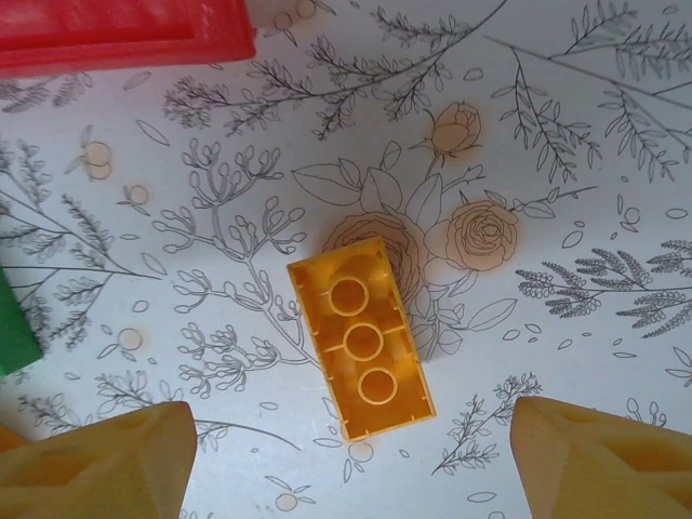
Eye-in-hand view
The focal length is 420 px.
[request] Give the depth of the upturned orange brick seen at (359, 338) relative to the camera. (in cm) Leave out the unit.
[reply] 14.3
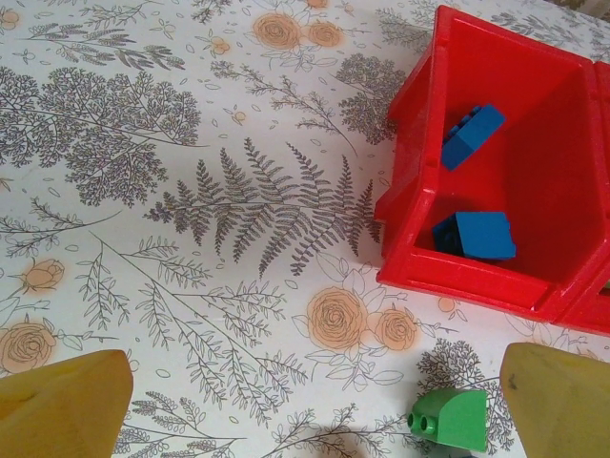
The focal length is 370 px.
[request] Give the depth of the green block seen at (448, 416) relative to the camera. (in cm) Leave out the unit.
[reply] 20.1
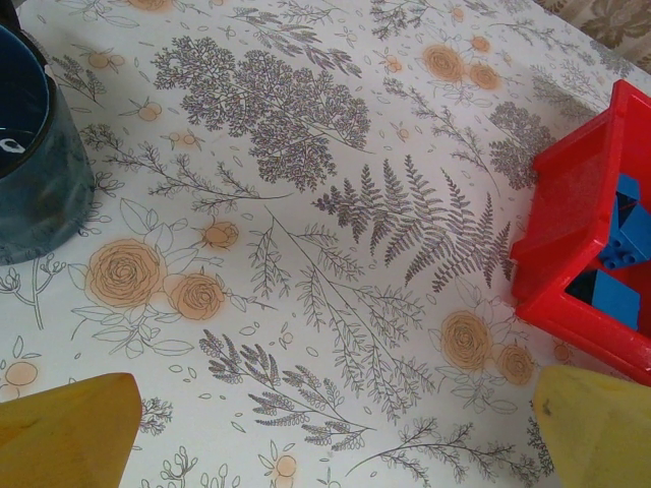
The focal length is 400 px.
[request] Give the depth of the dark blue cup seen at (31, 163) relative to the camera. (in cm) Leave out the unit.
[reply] 14.7
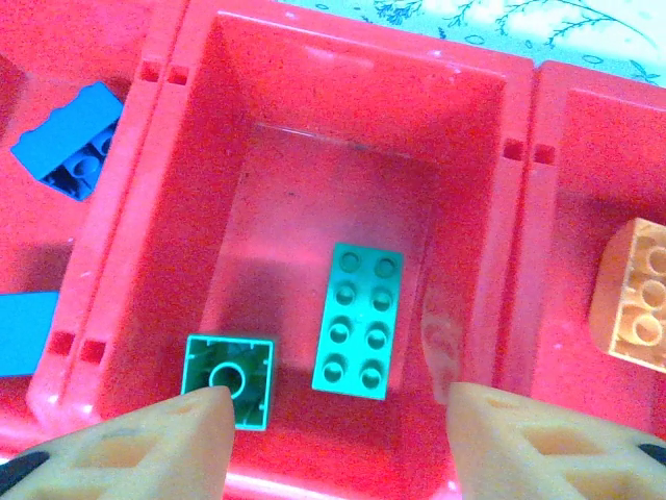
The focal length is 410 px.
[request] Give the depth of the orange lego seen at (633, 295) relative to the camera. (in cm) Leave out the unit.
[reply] 18.1
